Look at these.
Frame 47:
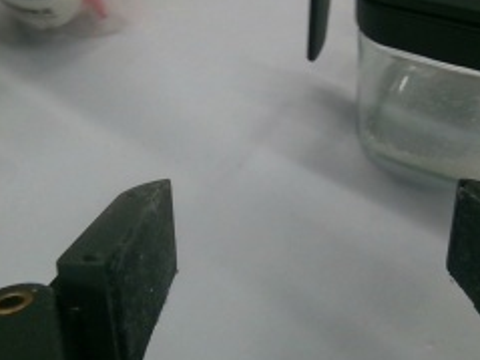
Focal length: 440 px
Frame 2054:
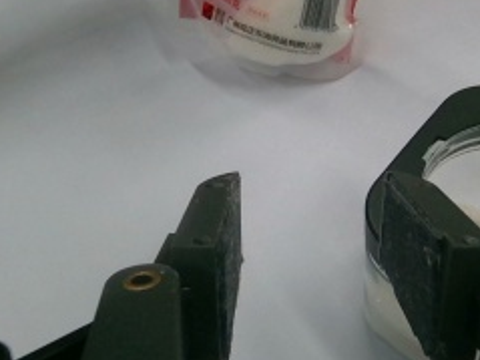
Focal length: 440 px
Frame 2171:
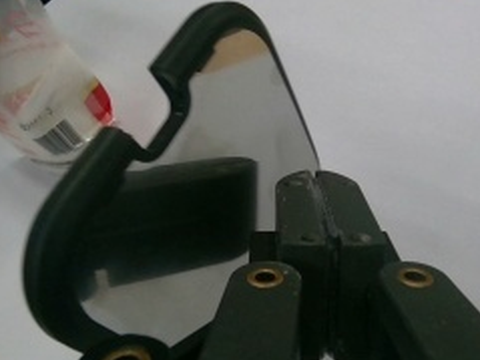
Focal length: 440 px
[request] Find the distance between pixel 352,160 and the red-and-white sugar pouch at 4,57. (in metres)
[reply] 0.204 m
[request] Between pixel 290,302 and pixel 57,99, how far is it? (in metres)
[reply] 0.245 m
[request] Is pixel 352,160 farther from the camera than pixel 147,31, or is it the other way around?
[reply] pixel 147,31
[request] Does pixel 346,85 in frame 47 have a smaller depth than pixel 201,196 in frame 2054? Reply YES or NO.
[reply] NO
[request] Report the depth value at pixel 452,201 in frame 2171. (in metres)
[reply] 0.211 m
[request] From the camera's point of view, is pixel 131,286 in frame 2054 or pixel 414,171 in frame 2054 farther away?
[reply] pixel 414,171 in frame 2054
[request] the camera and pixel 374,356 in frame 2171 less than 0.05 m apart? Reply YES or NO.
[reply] NO
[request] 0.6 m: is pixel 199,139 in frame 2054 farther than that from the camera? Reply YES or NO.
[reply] NO
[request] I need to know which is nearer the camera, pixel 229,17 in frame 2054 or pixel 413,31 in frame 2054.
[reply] pixel 229,17 in frame 2054
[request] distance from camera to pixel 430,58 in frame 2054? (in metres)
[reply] 0.263 m
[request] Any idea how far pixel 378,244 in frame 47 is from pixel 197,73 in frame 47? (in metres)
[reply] 0.143 m
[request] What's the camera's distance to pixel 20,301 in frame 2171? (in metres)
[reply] 0.278 m
